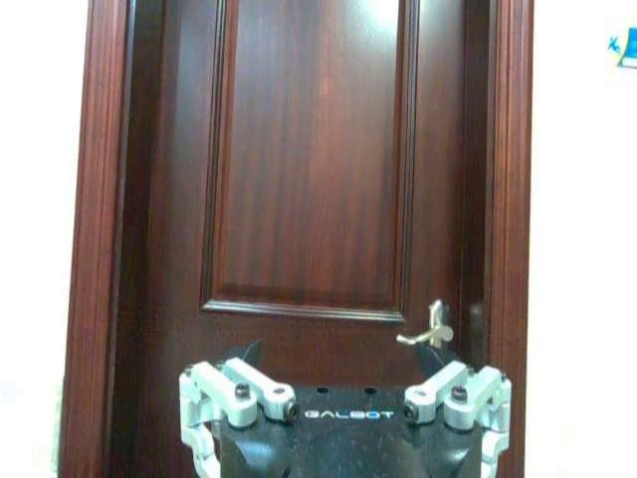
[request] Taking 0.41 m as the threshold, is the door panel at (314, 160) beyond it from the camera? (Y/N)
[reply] Y
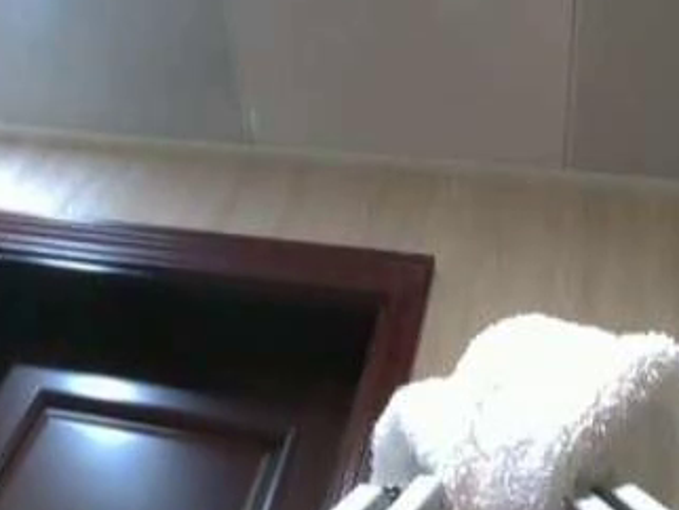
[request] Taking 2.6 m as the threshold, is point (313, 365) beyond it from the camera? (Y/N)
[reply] N
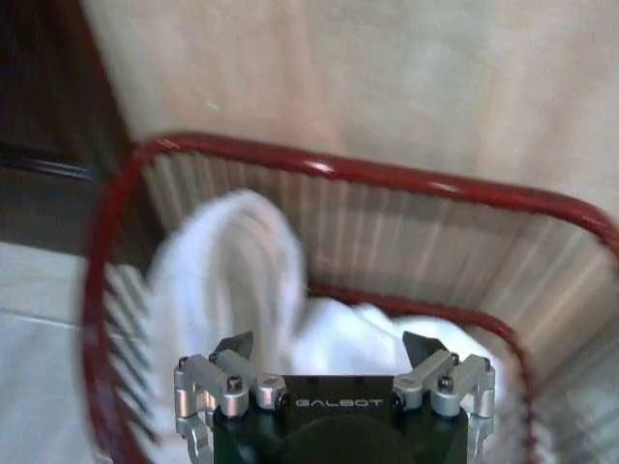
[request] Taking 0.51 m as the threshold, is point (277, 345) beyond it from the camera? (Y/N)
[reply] N
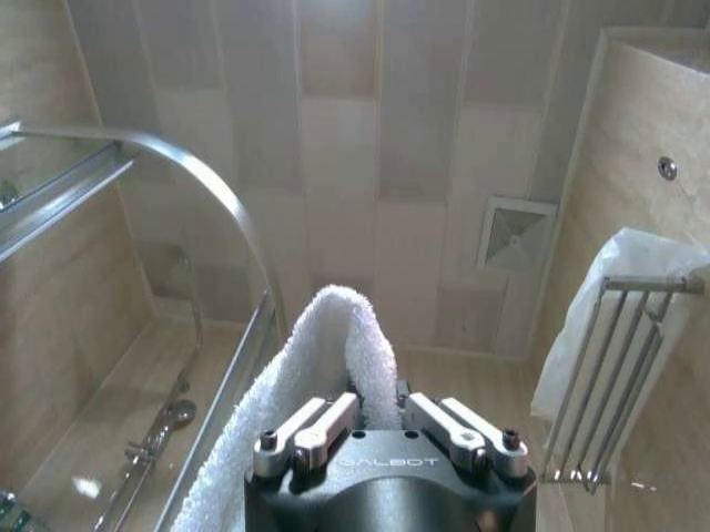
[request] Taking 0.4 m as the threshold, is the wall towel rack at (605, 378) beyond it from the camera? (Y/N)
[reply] Y
